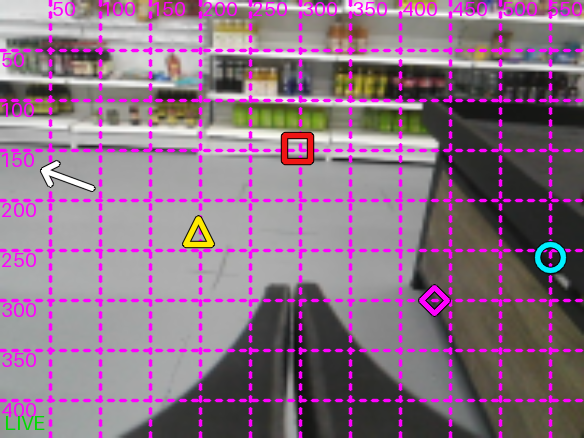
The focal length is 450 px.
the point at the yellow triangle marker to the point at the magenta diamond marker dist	1.22 m
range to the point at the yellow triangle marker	2.26 m
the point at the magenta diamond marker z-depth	1.51 m
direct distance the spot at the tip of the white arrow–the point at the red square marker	1.61 m
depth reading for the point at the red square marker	3.17 m
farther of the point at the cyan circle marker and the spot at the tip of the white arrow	the spot at the tip of the white arrow
